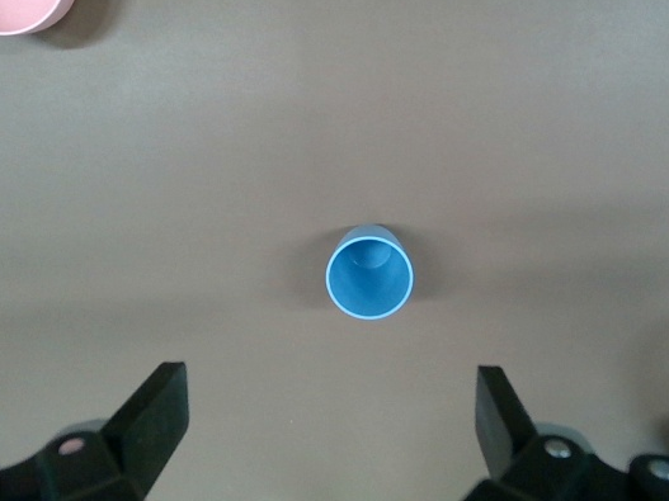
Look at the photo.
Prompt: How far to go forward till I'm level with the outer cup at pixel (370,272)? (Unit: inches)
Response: About 14.6 inches.

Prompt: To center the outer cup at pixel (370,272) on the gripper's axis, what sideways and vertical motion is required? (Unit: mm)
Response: You'd move 16 millimeters right and 64 millimeters down.

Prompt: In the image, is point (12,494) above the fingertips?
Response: No.

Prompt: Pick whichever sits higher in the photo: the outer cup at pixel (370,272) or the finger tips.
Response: In the photo, the outer cup at pixel (370,272) appears higher than the finger tips.

